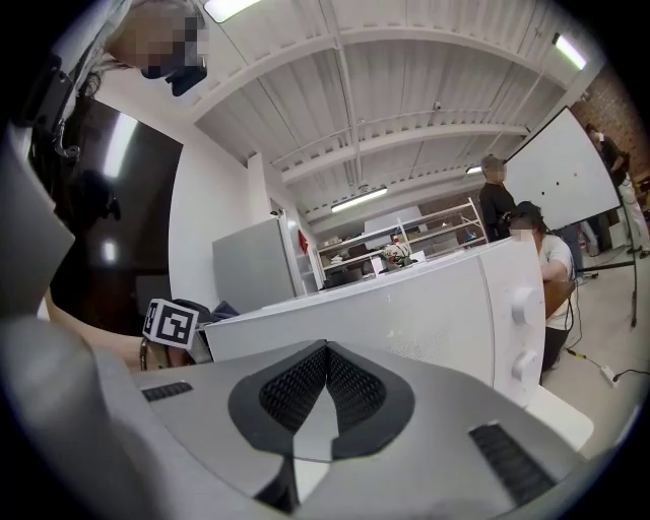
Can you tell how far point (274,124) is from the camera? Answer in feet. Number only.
5
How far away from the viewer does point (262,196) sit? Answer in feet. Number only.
5
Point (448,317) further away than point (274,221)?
nope
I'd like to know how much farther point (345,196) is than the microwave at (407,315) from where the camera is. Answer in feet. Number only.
11
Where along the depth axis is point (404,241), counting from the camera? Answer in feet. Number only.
10
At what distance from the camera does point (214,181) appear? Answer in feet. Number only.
4
